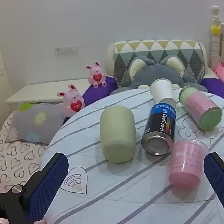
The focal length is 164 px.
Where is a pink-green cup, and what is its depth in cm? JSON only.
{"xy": [201, 107], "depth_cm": 35.5}
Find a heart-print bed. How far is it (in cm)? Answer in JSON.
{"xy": [5, 161], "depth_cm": 81.1}
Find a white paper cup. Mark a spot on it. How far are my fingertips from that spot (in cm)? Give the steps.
Where the fingertips would meet: pixel (134, 149), depth: about 13.1 cm
White paper cup: pixel (162, 91), depth: about 44.4 cm
Ahead = object depth - fingertip depth = 44.4 - 13.1 = 31.3 cm
Right of the fingertips: about 7.4 cm
Down from the fingertips: about -7.6 cm
Distance = sqrt(ahead^2 + right^2 + down^2) = sqrt(31.3^2 + 7.4^2 + (-7.6)^2) = 33.0 cm
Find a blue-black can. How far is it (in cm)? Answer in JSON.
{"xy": [160, 131], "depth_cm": 29.1}
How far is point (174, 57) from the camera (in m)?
1.039
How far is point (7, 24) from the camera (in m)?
1.199
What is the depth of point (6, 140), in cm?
98.6
